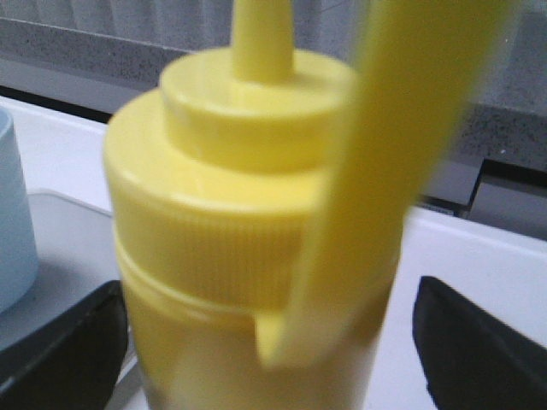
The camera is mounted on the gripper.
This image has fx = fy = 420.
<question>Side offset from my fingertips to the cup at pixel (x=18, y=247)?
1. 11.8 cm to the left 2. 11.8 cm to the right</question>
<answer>1</answer>
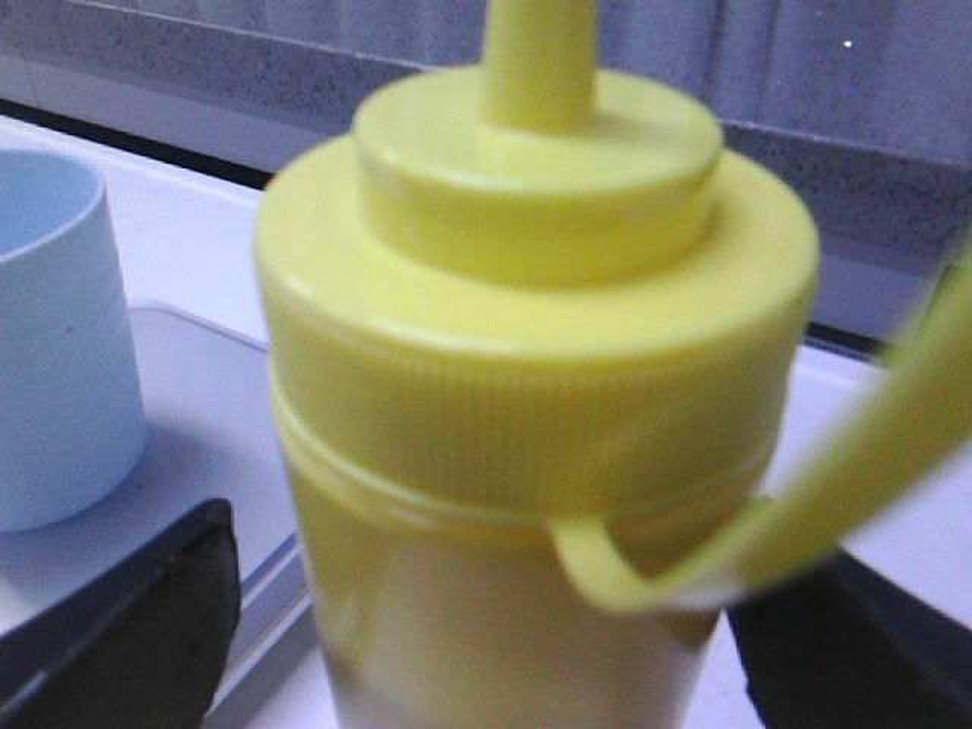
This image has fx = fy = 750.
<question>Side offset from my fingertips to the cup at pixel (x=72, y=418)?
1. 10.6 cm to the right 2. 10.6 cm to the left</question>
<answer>2</answer>
